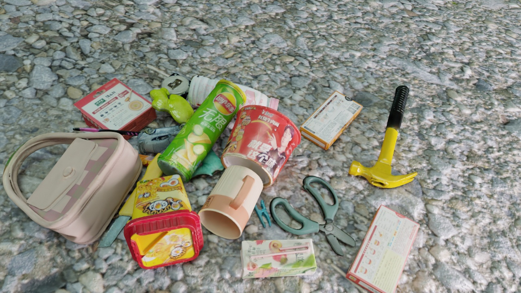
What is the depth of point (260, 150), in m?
0.658
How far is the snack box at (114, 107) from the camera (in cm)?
80.1
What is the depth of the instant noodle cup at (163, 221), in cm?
62.6
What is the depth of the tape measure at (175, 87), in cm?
86.3
